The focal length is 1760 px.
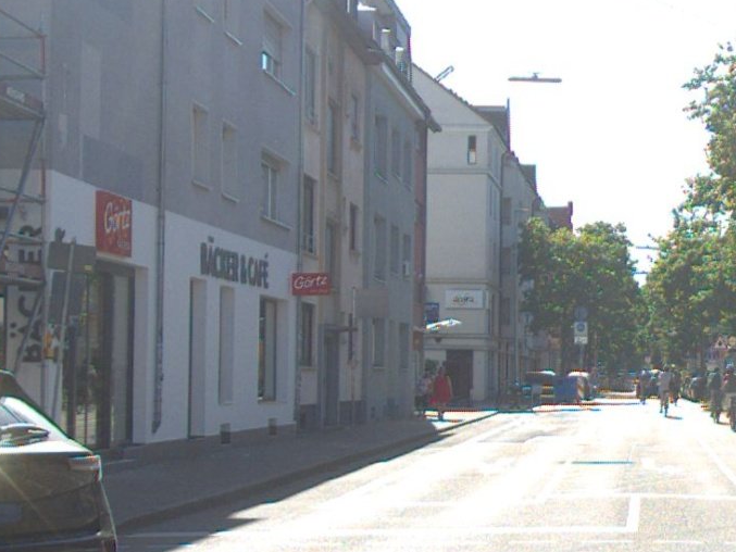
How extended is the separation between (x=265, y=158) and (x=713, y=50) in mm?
30669

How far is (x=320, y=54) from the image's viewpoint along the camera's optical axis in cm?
4309

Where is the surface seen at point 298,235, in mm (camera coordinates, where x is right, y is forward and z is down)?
(-1512, 39607, -848)

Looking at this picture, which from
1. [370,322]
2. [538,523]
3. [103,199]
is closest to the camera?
[538,523]

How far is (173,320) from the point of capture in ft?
96.2

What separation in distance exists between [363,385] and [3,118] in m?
27.4

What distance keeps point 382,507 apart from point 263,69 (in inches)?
624

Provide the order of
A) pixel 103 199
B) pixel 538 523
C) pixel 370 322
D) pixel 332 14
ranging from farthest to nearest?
pixel 370 322 → pixel 332 14 → pixel 103 199 → pixel 538 523

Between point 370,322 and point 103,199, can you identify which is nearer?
point 103,199

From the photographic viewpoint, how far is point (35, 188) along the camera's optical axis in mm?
23569

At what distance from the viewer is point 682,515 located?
1977 cm

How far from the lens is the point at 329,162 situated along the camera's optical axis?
45.3 metres

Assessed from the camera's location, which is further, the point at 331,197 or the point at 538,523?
the point at 331,197

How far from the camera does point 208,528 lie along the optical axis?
63.9ft

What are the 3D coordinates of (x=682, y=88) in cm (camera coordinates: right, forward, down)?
(1137, 6329, -654)

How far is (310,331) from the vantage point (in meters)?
42.7

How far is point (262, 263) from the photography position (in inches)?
1419

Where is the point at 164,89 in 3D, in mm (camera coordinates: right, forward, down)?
(-3156, 28600, -2796)

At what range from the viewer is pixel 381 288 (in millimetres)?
52402

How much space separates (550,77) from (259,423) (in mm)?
14043

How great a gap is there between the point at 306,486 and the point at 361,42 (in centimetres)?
2179

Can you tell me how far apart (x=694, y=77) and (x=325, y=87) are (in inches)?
952

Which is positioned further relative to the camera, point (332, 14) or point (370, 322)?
point (370, 322)
